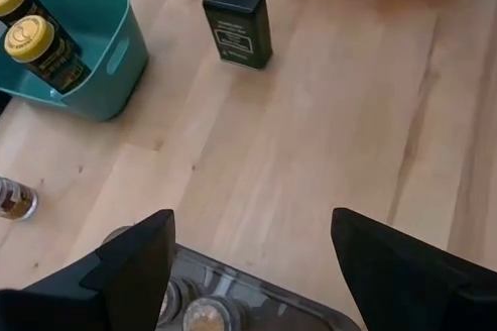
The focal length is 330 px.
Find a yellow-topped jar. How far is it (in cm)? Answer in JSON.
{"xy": [37, 48], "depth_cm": 31.3}
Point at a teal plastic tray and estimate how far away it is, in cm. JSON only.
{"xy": [89, 7], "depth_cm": 40.0}
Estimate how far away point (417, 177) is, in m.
0.287
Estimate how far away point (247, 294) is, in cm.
28.5
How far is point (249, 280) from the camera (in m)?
0.290
